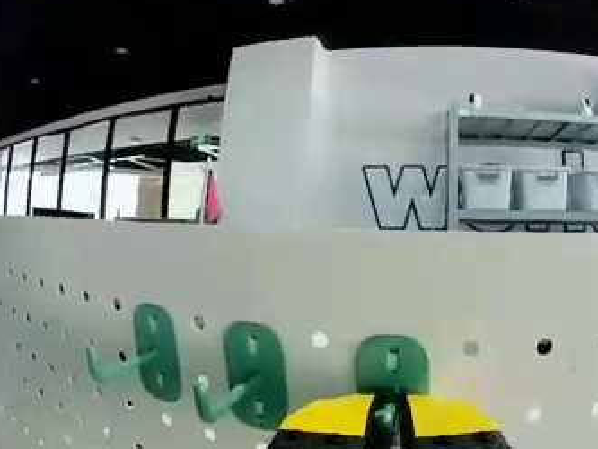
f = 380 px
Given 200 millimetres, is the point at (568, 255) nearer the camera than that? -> yes
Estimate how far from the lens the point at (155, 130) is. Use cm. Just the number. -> 395.0
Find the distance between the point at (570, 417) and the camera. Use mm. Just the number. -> 96
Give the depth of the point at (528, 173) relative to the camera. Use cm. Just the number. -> 174.7
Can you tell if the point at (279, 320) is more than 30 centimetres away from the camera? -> no
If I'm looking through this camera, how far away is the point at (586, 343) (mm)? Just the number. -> 96
